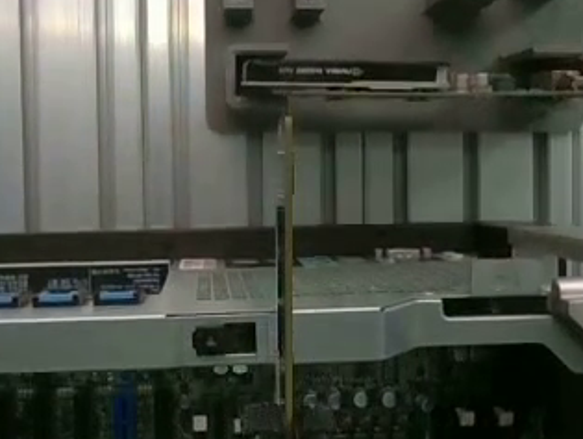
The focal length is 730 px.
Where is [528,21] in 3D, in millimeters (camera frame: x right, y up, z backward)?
(127, 107, -395)

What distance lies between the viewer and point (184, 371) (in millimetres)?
375

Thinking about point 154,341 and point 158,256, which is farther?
point 158,256

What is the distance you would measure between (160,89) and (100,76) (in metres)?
0.032

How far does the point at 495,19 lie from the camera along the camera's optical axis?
0.393 meters

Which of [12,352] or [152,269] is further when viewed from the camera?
[152,269]

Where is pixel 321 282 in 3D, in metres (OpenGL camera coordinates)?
(0.011, -0.025, -0.289)

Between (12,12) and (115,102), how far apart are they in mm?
72

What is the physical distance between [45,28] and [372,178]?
0.193 m

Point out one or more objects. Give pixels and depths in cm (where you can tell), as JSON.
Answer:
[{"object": "gpu", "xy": [285, 288]}, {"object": "dark card", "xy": [402, 82], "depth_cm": 31.6}]

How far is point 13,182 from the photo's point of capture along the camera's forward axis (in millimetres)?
377

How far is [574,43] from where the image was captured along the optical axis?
0.400 metres

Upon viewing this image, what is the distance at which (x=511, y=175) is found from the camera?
41.0 cm

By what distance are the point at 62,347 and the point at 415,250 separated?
206mm

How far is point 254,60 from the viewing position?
1.033ft

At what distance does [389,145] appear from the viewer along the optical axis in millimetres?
402

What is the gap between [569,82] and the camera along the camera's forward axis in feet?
1.075

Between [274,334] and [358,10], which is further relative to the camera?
[358,10]
